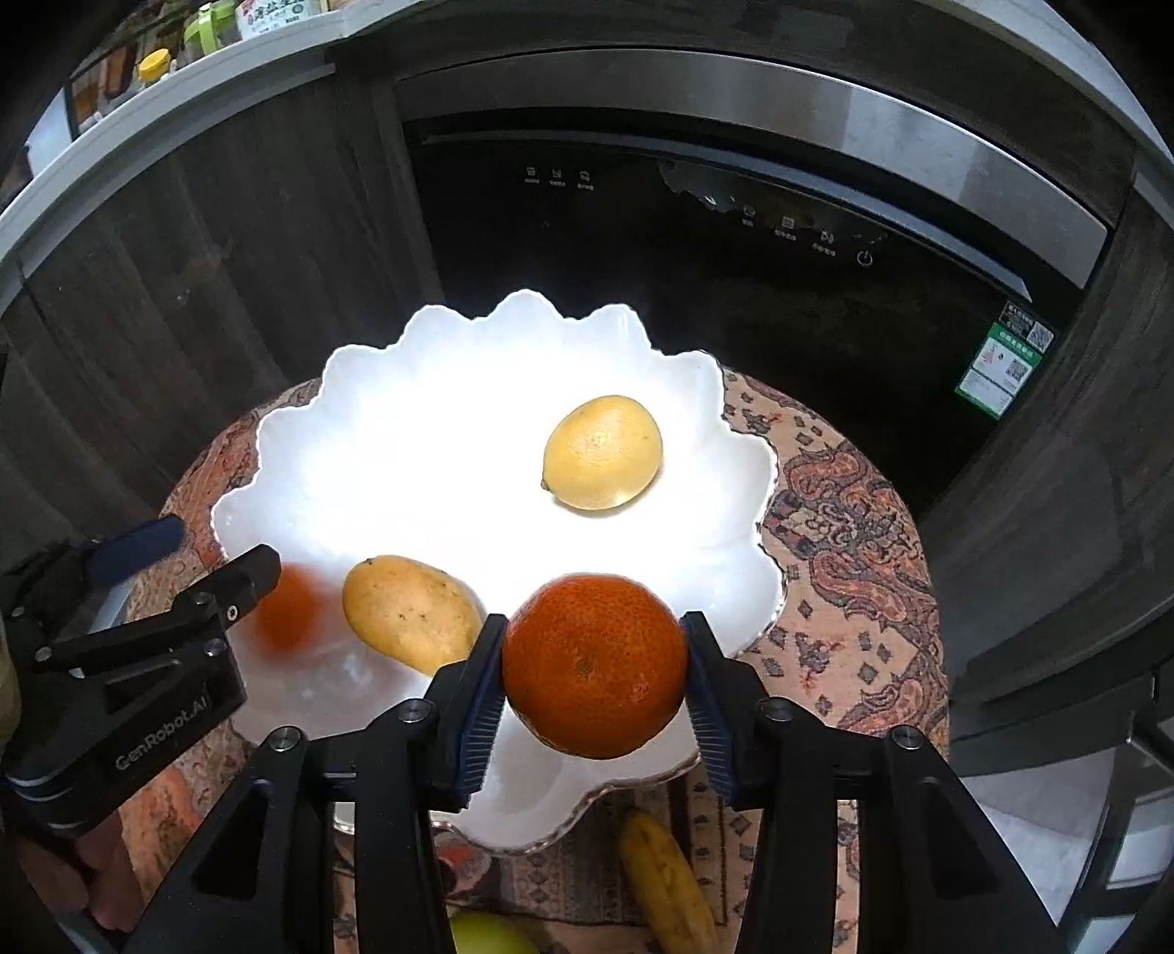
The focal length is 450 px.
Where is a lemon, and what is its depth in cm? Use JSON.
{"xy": [602, 450], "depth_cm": 20.9}
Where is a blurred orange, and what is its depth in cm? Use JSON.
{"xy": [290, 608], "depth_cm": 18.7}
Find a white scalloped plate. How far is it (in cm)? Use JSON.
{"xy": [440, 440], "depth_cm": 26.7}
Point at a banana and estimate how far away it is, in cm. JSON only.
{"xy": [664, 880], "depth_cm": 13.1}
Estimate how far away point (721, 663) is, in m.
0.094
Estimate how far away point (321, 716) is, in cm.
16.5
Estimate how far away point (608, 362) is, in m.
0.248
